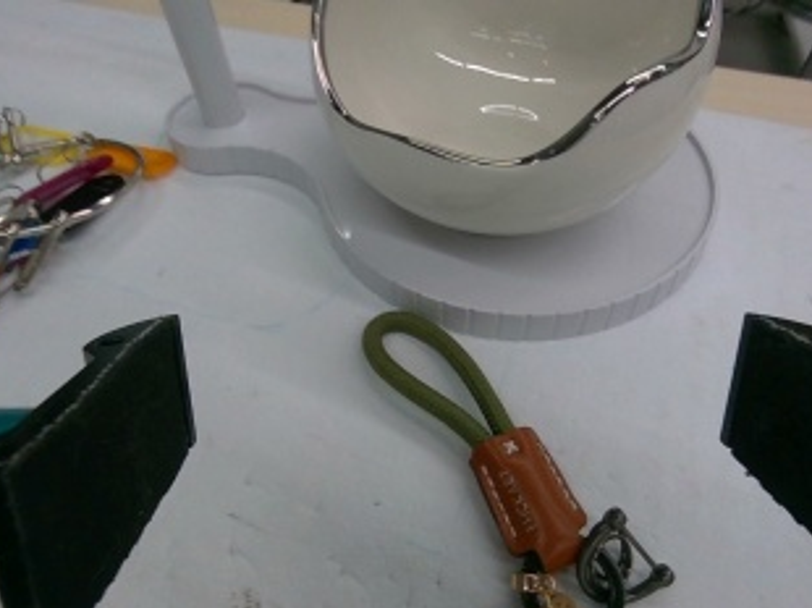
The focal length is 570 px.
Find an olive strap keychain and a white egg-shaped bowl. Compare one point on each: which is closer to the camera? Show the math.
Olive strap keychain: at (535, 509), depth ≈ 16.0 cm
White egg-shaped bowl: at (509, 106), depth ≈ 24.6 cm
Depths: 16.0 < 24.6
Closer: olive strap keychain
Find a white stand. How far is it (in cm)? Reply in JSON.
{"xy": [556, 284], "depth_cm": 21.0}
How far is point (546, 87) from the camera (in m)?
0.240
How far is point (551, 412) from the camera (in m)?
0.193
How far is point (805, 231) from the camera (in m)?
0.237
